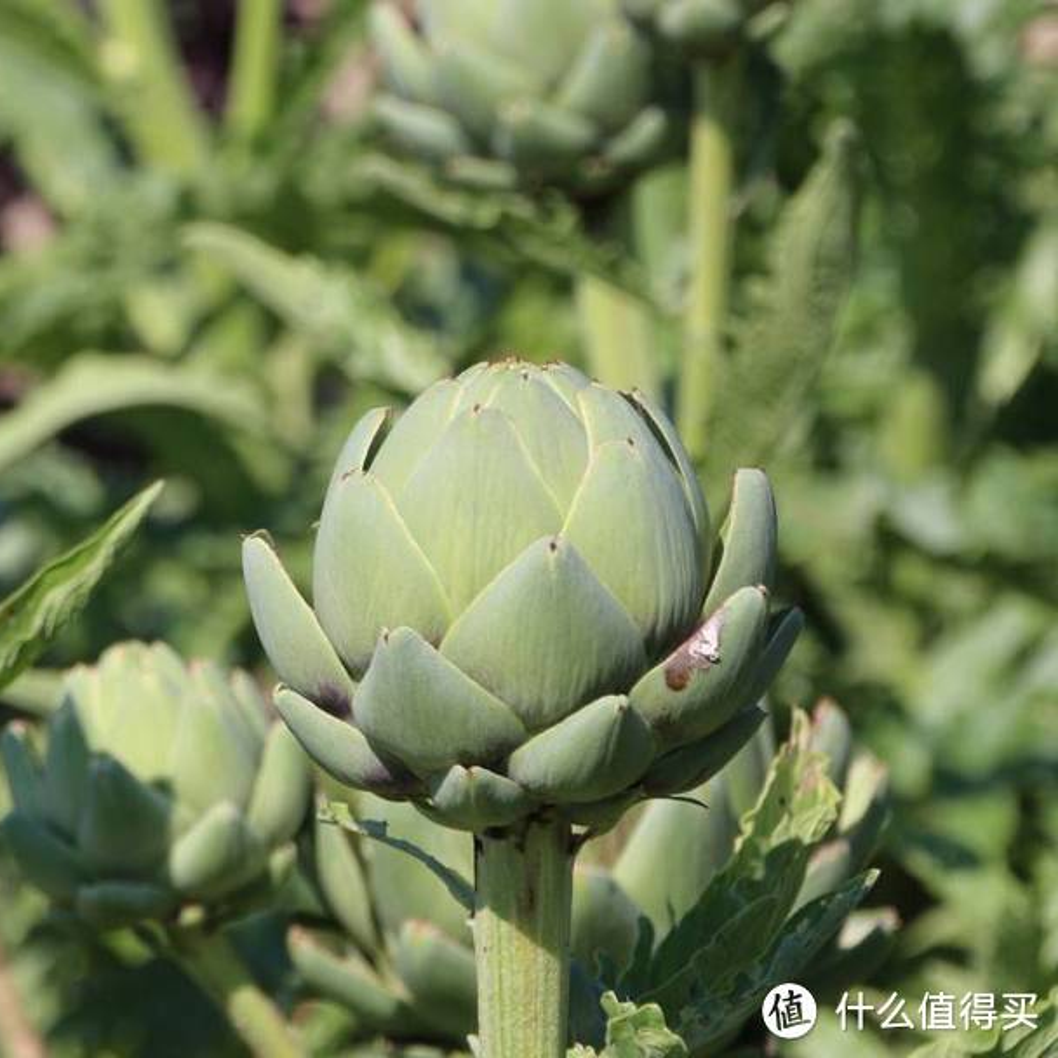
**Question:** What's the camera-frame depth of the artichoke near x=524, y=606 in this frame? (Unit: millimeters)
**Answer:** 678 millimeters

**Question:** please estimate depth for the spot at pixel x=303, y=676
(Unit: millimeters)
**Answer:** 715 millimeters

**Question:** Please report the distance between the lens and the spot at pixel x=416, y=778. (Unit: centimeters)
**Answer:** 70.7 centimeters

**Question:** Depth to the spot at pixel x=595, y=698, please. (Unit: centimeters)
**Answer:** 68.7 centimeters

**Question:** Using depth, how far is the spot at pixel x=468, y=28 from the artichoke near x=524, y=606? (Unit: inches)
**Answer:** 16.5 inches

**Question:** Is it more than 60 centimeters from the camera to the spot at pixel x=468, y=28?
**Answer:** yes

